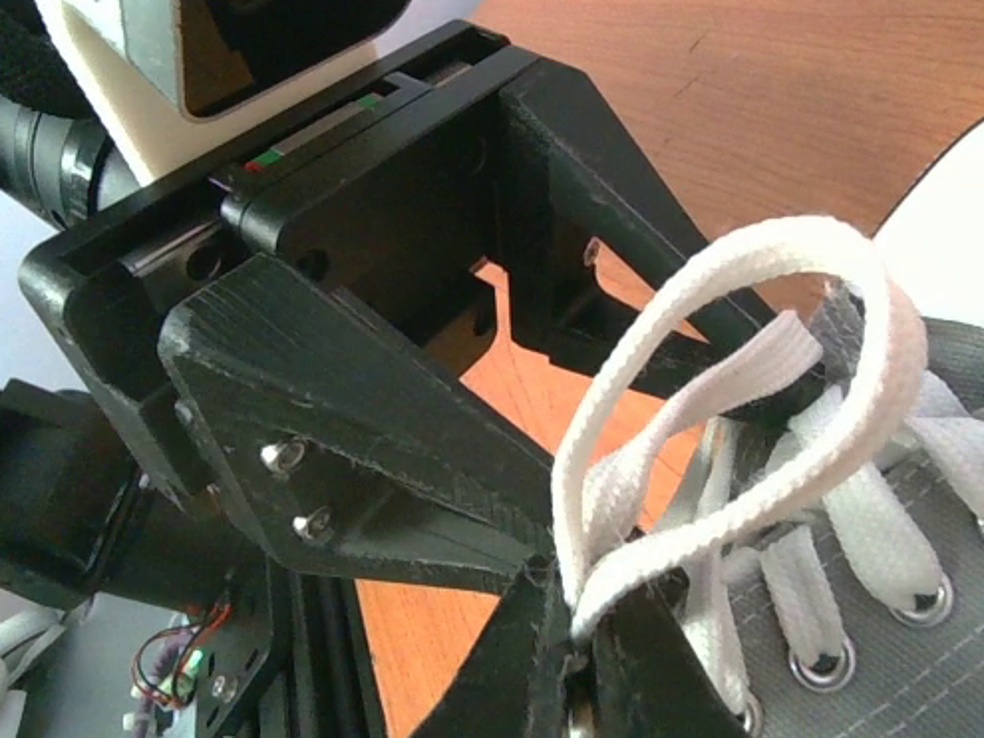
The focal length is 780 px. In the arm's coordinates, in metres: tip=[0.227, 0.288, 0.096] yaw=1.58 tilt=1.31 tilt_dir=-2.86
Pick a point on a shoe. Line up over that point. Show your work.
Shoe: at (949, 577)
Where the gripper would land: (748, 666)
Error right in the picture ≈ 0.028 m
Error up in the picture ≈ 0.007 m
Picture right, in the arm's axes = (cos(yaw), sin(yaw)) = (cos(1.58), sin(1.58)) = (-0.009, 1.000)
Picture up, in the arm's axes = (-sin(yaw), cos(yaw)) = (-1.000, -0.009)
Move = error right × picture right + error up × picture up = 0.028 × (-0.009, 1.000) + 0.007 × (-1.000, -0.009) = (-0.007, 0.028) m
New position = tip + move = (0.227, 0.288) + (-0.007, 0.028) = (0.220, 0.316) m
Length of the move = √((-0.007)² + 0.028²) = 0.029 m
Lined up already (within 0.02 m)? 0.029 ≥ 0.02, so no
